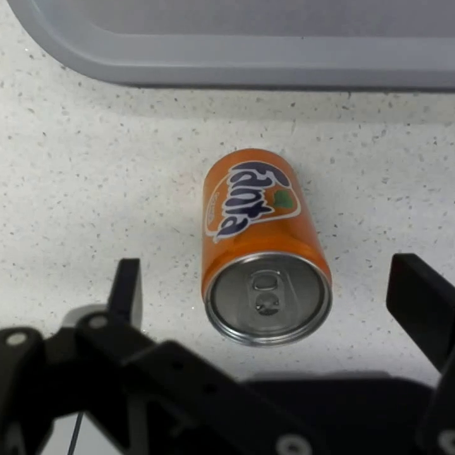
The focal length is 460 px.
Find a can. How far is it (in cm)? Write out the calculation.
Location: (265, 266)
Edge pixels: (202, 247), (320, 247)
Apparent size = 320 − 202 = 118 px
True size ≈ 5.1 cm
Distance from the camera = focal length × true size ÷ apparent size = 460 × 5.1 ÷ 118 = 19.9 cm
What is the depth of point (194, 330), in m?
0.349
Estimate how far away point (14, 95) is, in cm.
25.9
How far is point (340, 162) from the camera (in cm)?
27.0
